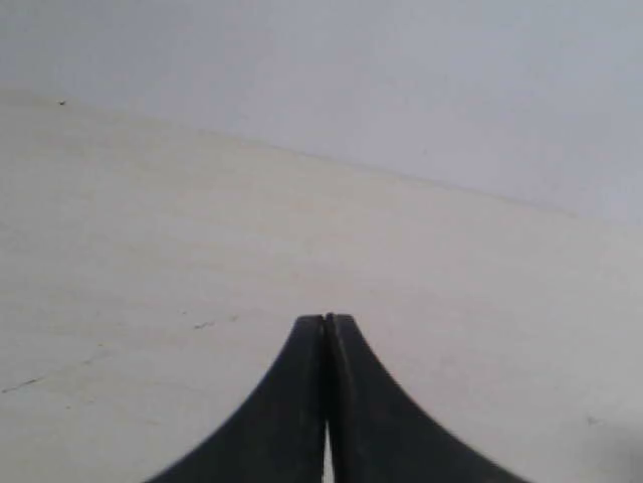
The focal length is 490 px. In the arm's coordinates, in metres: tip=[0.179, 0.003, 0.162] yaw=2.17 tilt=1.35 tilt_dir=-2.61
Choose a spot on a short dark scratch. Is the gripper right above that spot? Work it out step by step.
Short dark scratch: at (206, 324)
Spot straight below the gripper: below the picture
Offset right in the picture ~ -0.031 m
Offset up in the picture ~ 0.186 m
Picture right, in the arm's axes = (cos(yaw), sin(yaw)) = (cos(2.17), sin(2.17)) = (-0.564, 0.826)
Picture up, in the arm's axes = (-sin(yaw), cos(yaw)) = (-0.826, -0.564)
Move = offset right * picture right + offset up * picture up = -0.031 * (-0.564, 0.826) + 0.186 * (-0.826, -0.564) = (-0.136, -0.131) m
Goal = tip + move = (0.179, 0.003) + (-0.136, -0.131) = (0.043, -0.128) m
Distance to move = sqrt((-0.136)**2 + (-0.131)**2) = 0.189 m
Lined up (within 0.02 m)? 0.189 >= 0.02, so no
